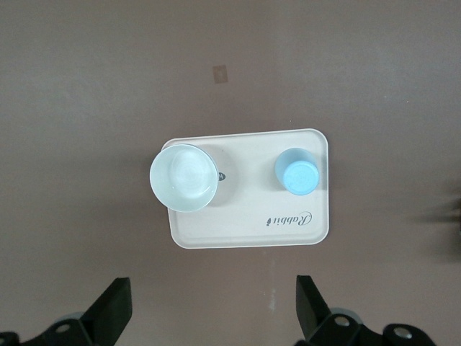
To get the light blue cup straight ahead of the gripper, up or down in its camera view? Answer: Up.
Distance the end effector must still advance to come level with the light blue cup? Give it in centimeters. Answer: 26.9 centimetres.
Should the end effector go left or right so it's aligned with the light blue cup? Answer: Right.
